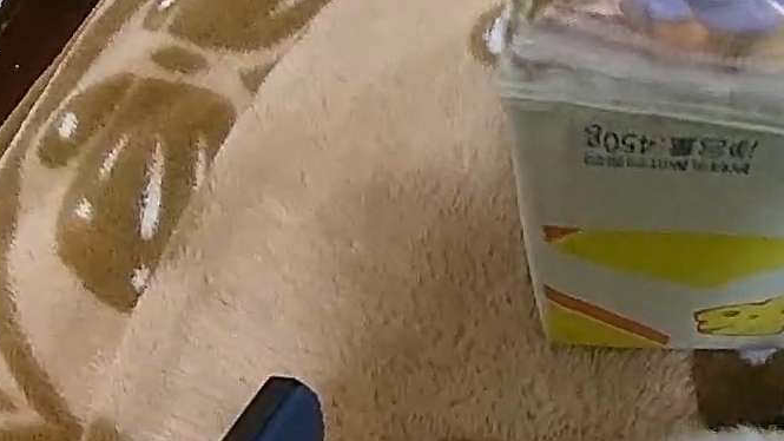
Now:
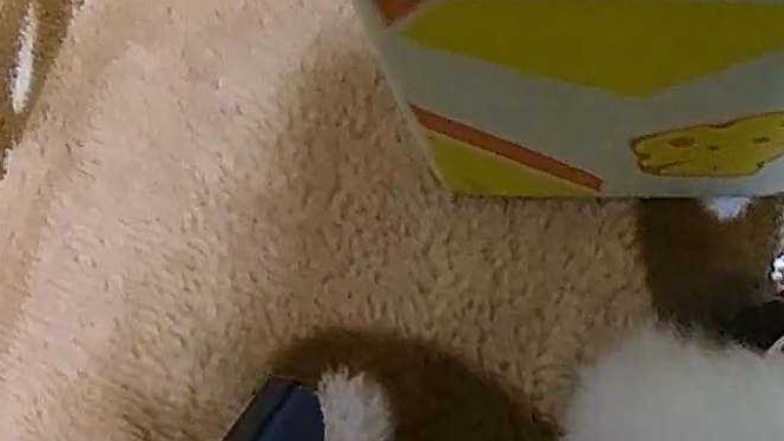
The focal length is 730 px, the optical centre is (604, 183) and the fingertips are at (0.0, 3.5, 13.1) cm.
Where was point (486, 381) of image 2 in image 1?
out of view
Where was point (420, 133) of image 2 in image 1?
[543, 303]
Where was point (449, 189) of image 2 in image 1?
[549, 339]
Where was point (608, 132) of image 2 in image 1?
[679, 308]
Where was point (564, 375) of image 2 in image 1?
out of view
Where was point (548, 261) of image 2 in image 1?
[625, 395]
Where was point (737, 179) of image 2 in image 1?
[767, 337]
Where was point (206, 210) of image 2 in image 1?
[354, 346]
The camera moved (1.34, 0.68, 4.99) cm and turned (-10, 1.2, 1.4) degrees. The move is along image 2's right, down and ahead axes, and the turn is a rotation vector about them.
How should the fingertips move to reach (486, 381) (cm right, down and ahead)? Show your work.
In image 1: out of view, so can't triangulate
Depth ≈ 13.4 cm
Right of the camera ≈ -2.2 cm
Down from the camera ≈ 3.8 cm
Offset = (right, down, depth) − fingertips = (-2.2, 3.8, 13.4) − (0.0, 3.5, 13.1) = (-2.2, 0.3, 0.3) cm
If I closed now, would that point be between the fingertips? maybe
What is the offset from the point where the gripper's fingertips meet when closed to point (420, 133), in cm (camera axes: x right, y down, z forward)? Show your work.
In image 1: (543, 303)
Lens distortion: small
Without the rotation = (543, 303) rotated by (10, -1.2, -1.4) degrees = (530, 176)
Parallax in x = 530 − 420 = 110 px
Pixels from centre = 530 − 604 = -74 px
Depth = (focal length × move right − pixels from centre × move ahead) ÷ parallax = (730 × 1.34 − (-74) × 4.99) ÷ 110 = (978.2 − (-369.26)) ÷ 110 = 1347.46 ÷ 110 = 12.2 cm
Right of the camera = (x − centre x) × depth ÷ focal length = (420 − 604) × 12.2 ÷ 730 = -3.1 cm
Down from the camera = (y − centre y) × depth ÷ focal length = (133 − 183) × 12.2 ÷ 730 = -0.8 cm
Offset = (right, down, depth) − fingertips = (-3.1, -0.8, 12.2) − (0.0, 3.5, 13.1) = (-3.1, -4.3, -0.9) cm
If I closed now, would that point be between the fingertips? no
